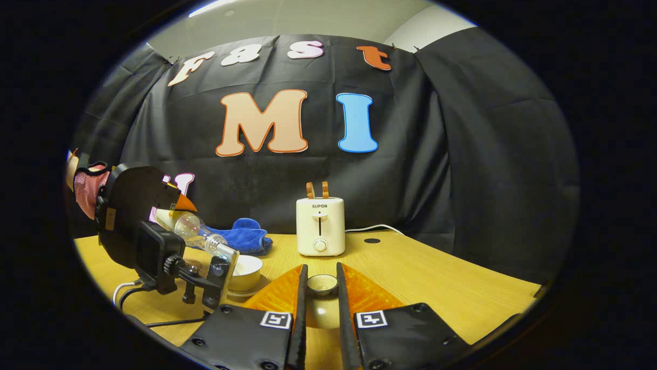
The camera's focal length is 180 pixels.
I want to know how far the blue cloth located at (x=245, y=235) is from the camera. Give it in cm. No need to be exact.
The camera is 45cm from the blue cloth located at (x=245, y=235).

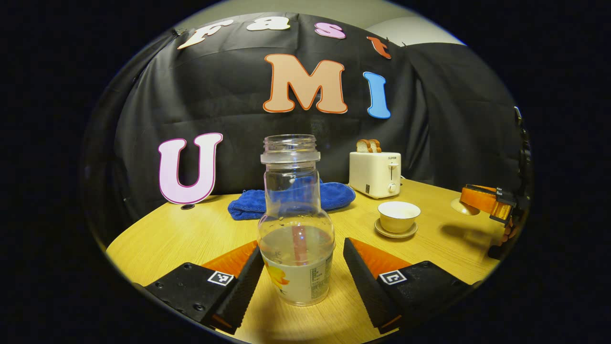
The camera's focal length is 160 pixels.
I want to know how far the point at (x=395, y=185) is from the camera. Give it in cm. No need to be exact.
The camera is 44cm from the point at (x=395, y=185).

